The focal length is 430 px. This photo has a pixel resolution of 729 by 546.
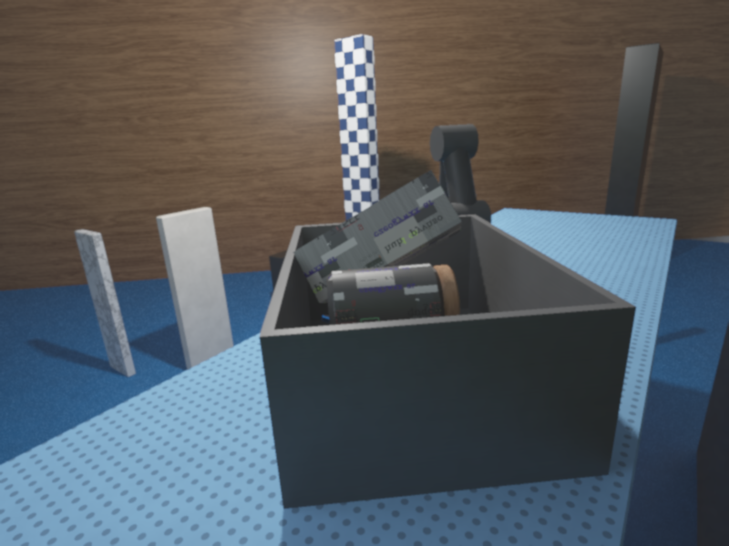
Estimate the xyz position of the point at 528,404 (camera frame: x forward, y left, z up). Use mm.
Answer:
(367, -140, -112)

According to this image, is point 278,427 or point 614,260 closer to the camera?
point 278,427

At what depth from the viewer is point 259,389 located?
22.15 inches

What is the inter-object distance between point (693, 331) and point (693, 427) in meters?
0.927

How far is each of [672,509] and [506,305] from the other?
1.210 m

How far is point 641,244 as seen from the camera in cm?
110.5

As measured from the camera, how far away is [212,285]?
216.9 cm

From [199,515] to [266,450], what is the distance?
0.291ft

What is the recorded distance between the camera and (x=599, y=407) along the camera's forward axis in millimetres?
375

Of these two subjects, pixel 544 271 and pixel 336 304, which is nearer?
pixel 336 304

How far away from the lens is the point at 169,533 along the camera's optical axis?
1.192 feet

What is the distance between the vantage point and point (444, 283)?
0.411 meters

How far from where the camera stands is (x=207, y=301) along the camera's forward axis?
215.8cm

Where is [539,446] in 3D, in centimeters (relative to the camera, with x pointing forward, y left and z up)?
(38.3, -15.6, -15.4)

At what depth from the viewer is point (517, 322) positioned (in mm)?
342

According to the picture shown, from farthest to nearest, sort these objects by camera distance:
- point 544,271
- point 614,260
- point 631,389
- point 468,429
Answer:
1. point 614,260
2. point 631,389
3. point 544,271
4. point 468,429

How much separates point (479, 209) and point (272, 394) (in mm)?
680
